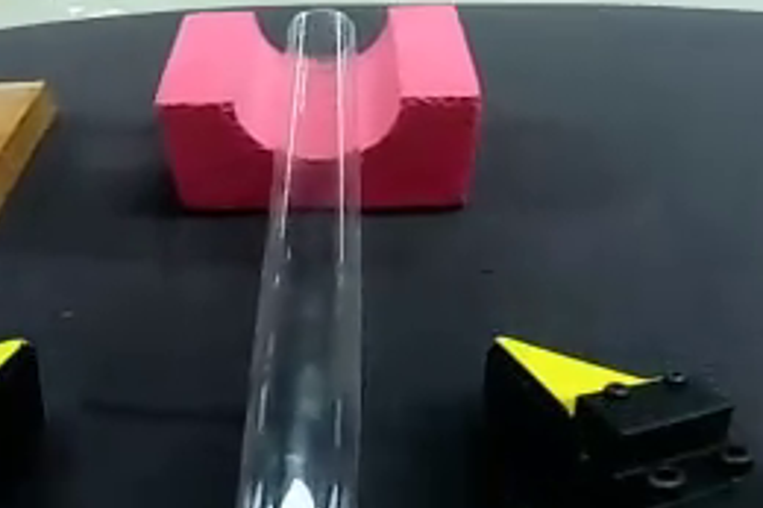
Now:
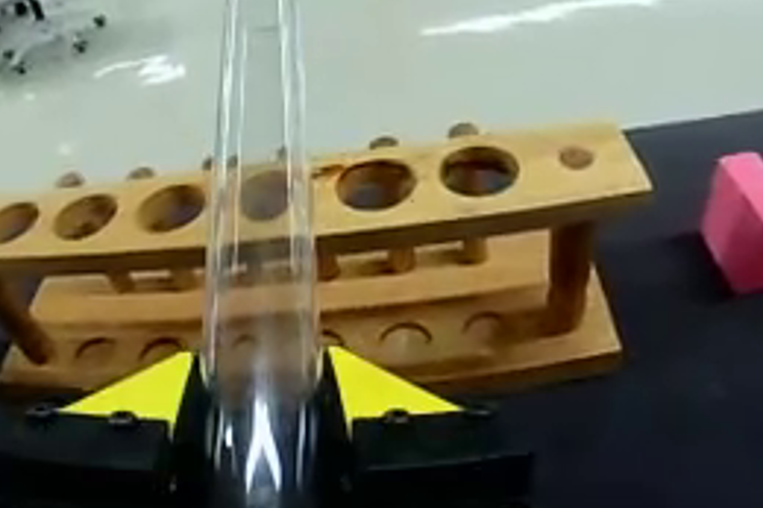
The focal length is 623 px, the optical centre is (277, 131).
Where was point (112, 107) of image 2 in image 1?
[34, 9]
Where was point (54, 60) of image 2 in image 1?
out of view
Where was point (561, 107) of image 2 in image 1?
hidden
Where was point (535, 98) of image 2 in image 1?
hidden
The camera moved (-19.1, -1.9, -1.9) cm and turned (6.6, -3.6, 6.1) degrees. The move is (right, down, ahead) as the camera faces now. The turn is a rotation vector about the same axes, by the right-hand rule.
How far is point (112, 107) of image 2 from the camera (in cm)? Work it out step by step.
Match in image 1: (34, 9)
Lens distortion: too large to triangulate
Estimated depth ≈ 236.7 cm
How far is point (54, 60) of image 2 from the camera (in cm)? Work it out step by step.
Match in image 1: out of view, so can't triangulate
Estimated depth ≈ 298.1 cm
